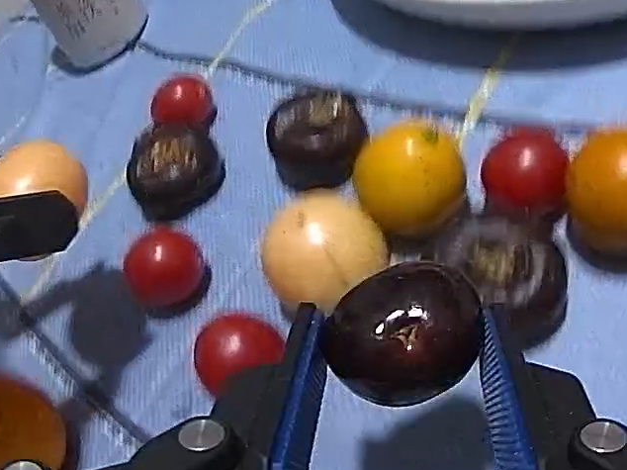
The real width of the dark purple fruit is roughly 3 cm.
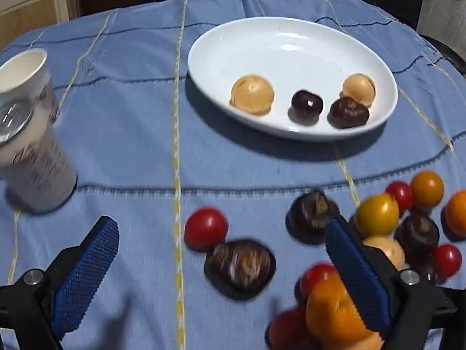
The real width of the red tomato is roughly 3 cm.
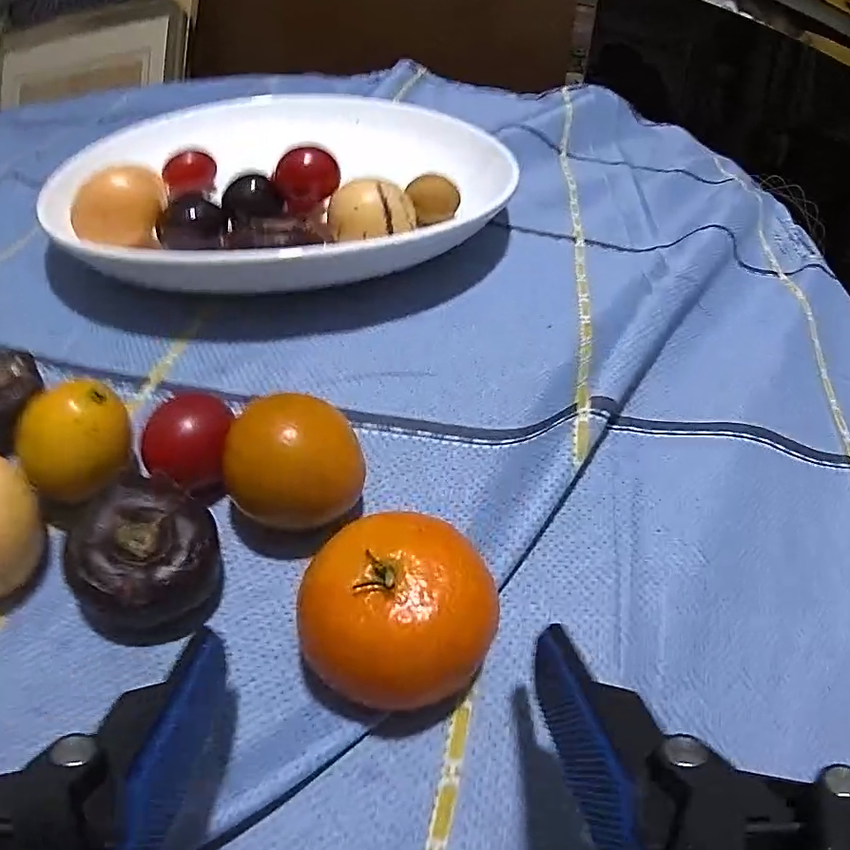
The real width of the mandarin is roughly 4 cm.
